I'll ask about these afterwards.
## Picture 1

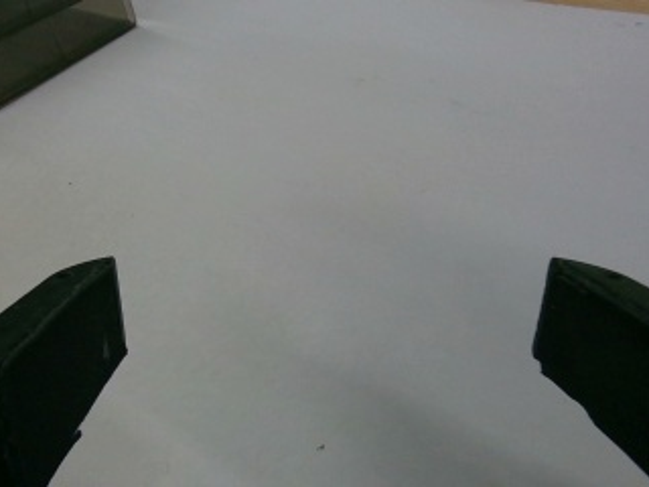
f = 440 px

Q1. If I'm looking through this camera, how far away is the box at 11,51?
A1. Depth: 253 millimetres.

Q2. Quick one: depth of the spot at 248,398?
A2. Depth: 141 millimetres.

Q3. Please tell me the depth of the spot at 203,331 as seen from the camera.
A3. Looks like 157 millimetres.

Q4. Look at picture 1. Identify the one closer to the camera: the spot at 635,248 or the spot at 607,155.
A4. It's the spot at 635,248.

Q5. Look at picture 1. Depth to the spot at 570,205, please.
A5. 195 millimetres, roughly.

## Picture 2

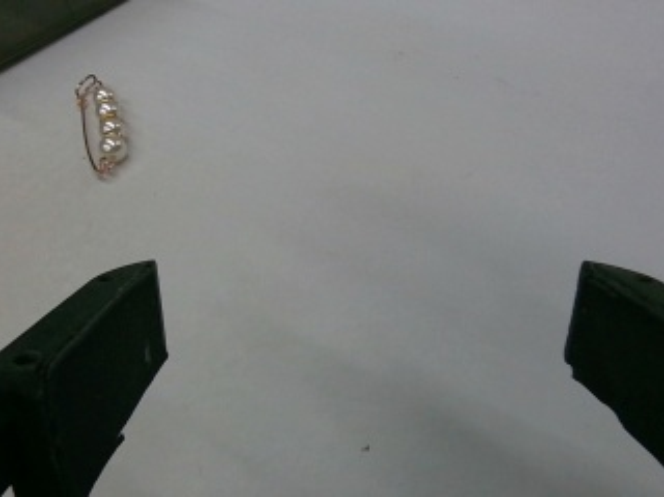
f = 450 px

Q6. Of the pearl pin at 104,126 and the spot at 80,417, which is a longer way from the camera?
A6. The pearl pin at 104,126 lies farther out.

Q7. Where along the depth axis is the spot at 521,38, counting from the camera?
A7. It's 258 millimetres away.

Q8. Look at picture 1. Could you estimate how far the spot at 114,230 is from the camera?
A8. It's about 191 millimetres away.

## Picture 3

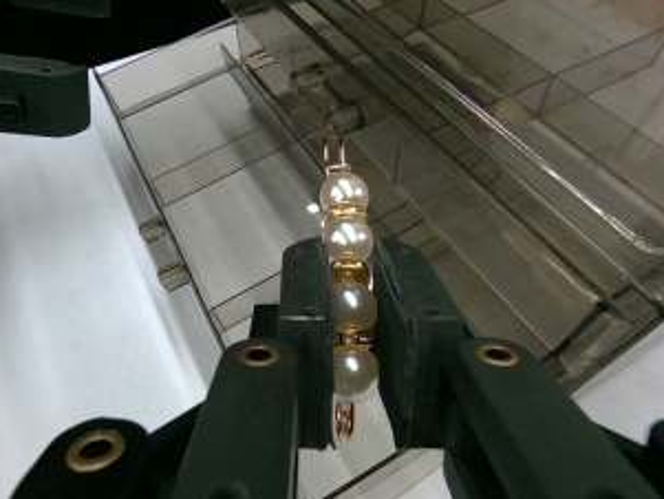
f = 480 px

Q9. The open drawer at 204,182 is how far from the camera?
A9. Approximately 266 millimetres.

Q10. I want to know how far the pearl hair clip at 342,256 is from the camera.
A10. Roughly 106 millimetres from the viewpoint.

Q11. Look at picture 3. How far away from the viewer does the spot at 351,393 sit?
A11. 91 millimetres.

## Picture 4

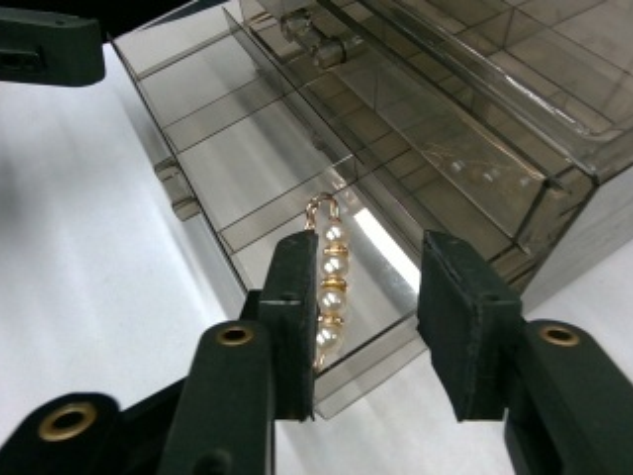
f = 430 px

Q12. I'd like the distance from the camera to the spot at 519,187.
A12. That's 110 millimetres.

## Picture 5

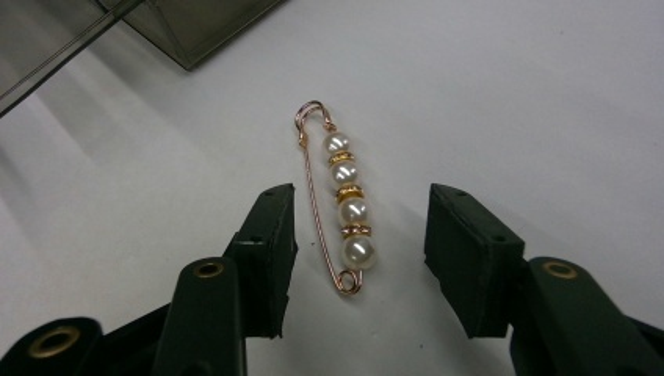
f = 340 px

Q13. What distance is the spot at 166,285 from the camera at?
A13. Around 115 millimetres.

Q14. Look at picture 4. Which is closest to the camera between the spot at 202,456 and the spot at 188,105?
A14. That's the spot at 202,456.

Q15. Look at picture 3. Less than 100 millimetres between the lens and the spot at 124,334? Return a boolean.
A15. false

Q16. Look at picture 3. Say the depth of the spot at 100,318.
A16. Around 216 millimetres.

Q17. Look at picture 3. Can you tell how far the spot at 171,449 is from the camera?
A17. 62 millimetres.

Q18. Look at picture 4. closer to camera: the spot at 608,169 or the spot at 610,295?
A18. Closer: the spot at 608,169

